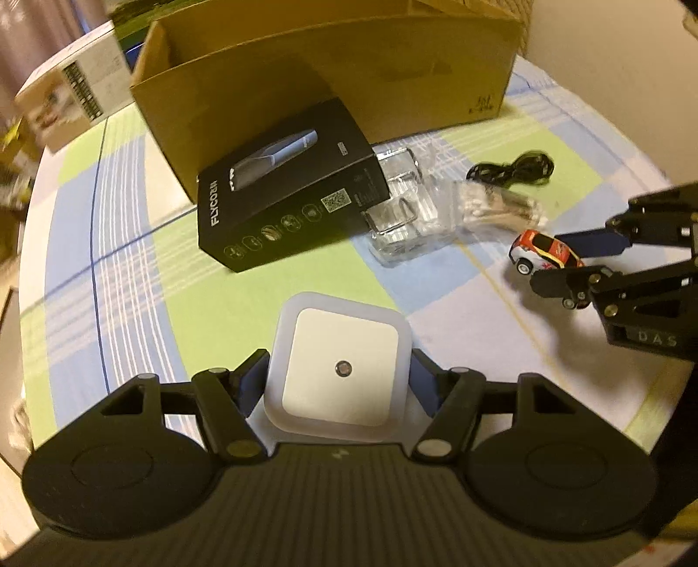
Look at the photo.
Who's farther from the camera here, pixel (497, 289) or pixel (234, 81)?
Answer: pixel (497, 289)
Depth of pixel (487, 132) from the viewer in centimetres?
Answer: ~30.1 cm
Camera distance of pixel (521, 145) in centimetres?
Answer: ~29.1 cm
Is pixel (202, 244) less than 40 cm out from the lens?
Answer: yes
